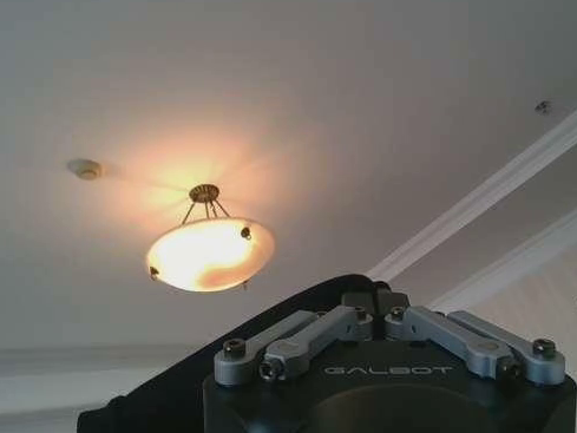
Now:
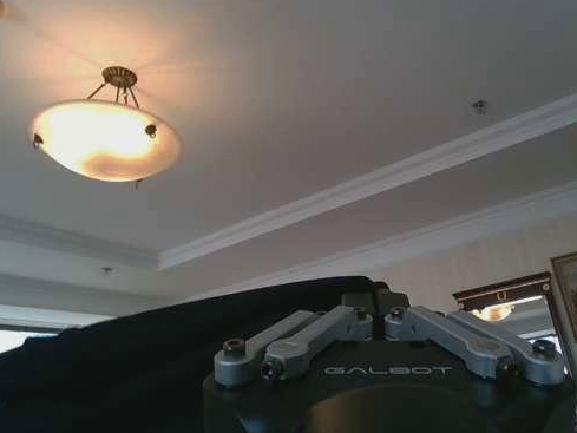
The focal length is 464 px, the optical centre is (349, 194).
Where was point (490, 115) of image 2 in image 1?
[556, 111]
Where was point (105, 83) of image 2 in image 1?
[194, 203]
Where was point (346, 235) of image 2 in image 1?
[449, 273]
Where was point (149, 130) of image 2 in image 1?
[244, 233]
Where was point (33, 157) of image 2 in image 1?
[149, 287]
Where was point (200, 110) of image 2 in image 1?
[280, 199]
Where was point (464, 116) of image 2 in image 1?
[530, 121]
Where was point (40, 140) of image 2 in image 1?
[156, 272]
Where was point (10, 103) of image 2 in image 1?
[121, 246]
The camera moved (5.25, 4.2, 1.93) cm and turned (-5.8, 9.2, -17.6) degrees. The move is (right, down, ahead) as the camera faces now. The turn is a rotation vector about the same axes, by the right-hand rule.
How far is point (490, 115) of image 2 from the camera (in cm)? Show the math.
Match in image 1: (556, 111)
Lens distortion: small
Corrected for the turn = (556, 111) rotated by (5.8, -9.2, 17.6) degrees = (497, 122)
Parallax in x = 497 − 490 = 7 px, too small to triangulate
Estimated depth ≈ 271.6 cm
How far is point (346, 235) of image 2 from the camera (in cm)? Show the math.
Match in image 1: (449, 273)
Lens distortion: small
Corrected for the turn = (449, 273) rotated by (5.8, -9.2, 17.6) degrees = (353, 239)
Parallax in x = 353 − 346 = 7 px, too small to triangulate
Estimated depth ≈ 390.7 cm
